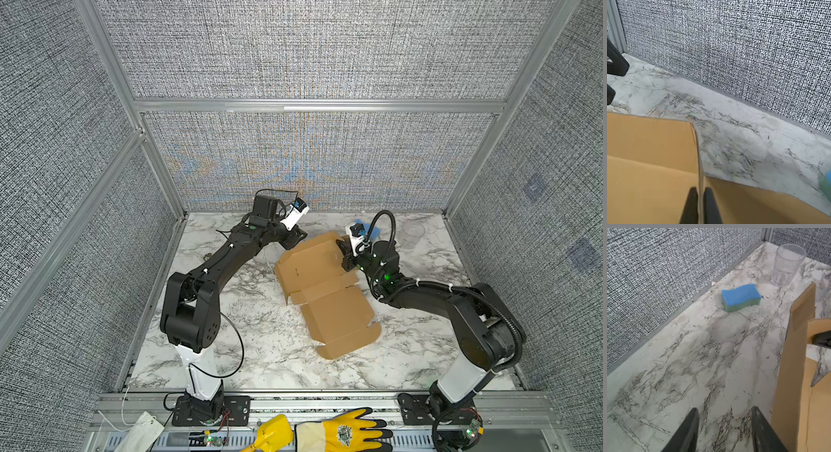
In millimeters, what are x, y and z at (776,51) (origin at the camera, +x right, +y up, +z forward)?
(124, 127, 397)

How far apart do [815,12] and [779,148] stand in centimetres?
24.4

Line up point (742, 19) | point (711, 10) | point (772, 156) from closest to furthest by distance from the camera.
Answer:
point (772, 156), point (742, 19), point (711, 10)

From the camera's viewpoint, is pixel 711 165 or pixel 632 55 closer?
pixel 711 165

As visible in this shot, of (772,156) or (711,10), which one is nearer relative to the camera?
(772,156)

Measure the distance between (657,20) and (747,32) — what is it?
30.8 centimetres

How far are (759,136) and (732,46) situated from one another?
0.217m

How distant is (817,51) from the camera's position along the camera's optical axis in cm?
35.8

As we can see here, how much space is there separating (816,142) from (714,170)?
21.1 cm

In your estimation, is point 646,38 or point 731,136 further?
point 646,38

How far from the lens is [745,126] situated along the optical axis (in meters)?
0.398

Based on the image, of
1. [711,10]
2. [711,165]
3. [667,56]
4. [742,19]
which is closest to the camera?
[711,165]

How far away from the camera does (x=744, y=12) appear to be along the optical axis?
39.1 cm

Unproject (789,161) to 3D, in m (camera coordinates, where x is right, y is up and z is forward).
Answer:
(0.126, -0.081, 0.342)

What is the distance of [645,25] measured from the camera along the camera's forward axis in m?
0.573

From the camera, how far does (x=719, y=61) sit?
0.487 meters

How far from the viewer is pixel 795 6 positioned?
13.27 inches

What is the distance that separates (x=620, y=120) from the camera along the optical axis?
143 mm

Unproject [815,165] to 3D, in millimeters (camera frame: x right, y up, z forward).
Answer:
(167, -86, 338)

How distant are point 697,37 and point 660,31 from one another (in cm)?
15.4

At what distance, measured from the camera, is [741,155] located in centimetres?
34.3

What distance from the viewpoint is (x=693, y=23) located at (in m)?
0.470

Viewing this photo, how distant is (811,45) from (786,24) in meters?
0.063
